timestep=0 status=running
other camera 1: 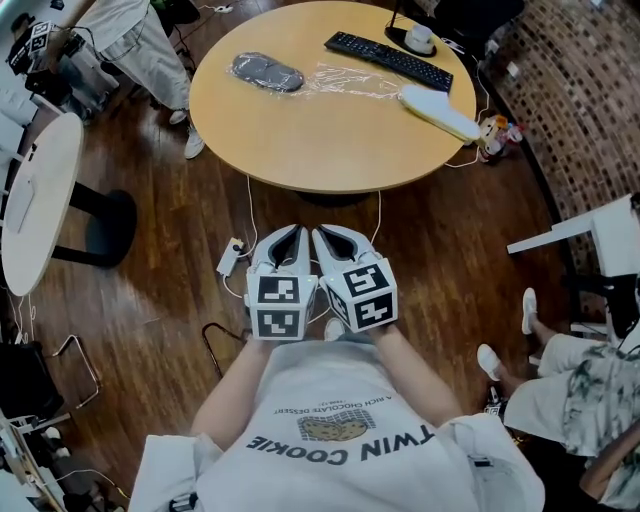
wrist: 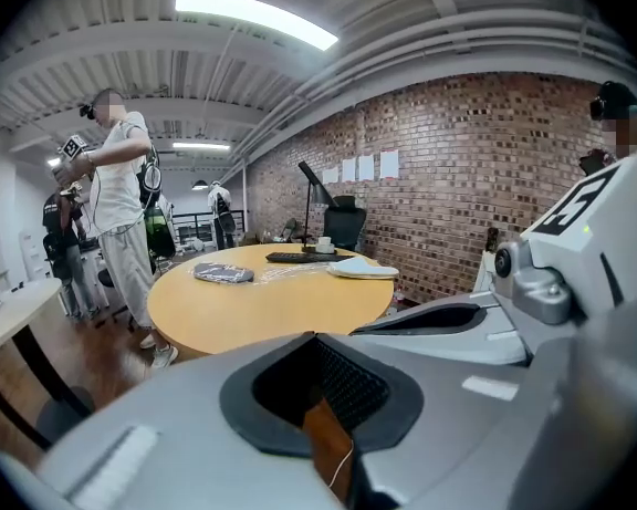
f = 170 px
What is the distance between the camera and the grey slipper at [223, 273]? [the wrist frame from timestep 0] The camera sees the grey slipper at [223, 273] at a depth of 0.56 m.
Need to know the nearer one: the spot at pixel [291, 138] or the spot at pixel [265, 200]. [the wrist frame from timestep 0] Comparing how far the spot at pixel [291, 138] and the spot at pixel [265, 200] are from the camera, the nearer is the spot at pixel [291, 138].
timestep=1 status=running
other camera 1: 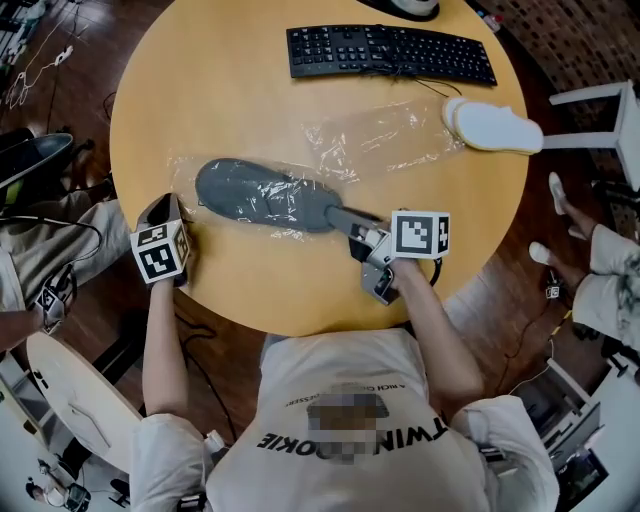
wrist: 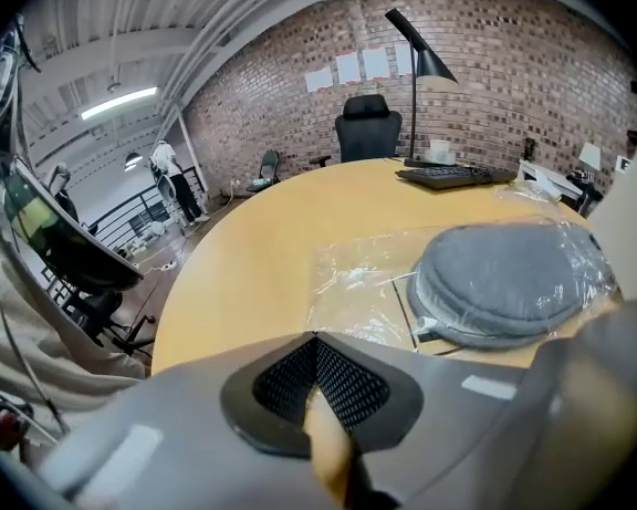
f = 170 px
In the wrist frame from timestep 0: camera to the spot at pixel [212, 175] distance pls Relative to the camera, the spot at pixel [212, 175] sits at a depth of 4.55 m.
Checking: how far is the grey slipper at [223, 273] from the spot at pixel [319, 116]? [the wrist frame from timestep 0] The distance of the grey slipper at [223, 273] from the spot at pixel [319, 116] is about 2.81 m.
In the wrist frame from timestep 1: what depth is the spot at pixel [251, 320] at The distance from the camera to the spot at pixel [251, 320] is 0.14 m.
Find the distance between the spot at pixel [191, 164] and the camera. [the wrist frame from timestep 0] The spot at pixel [191, 164] has a depth from the camera of 3.98 m.
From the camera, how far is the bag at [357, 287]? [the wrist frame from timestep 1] The estimated depth of the bag at [357, 287] from the camera is 0.15 m.
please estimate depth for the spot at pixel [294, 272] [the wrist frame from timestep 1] The distance between the lens and the spot at pixel [294, 272] is 0.18 m.
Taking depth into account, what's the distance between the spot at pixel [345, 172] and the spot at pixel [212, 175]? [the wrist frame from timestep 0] The spot at pixel [345, 172] and the spot at pixel [212, 175] are 4.75 m apart.
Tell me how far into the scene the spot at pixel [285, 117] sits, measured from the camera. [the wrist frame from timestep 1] By my estimate, the spot at pixel [285, 117] is 1.70 m from the camera.
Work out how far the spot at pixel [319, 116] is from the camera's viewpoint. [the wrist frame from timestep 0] In camera coordinates, the spot at pixel [319, 116] has a depth of 2.19 m.
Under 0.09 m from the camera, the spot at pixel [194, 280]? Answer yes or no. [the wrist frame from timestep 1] no
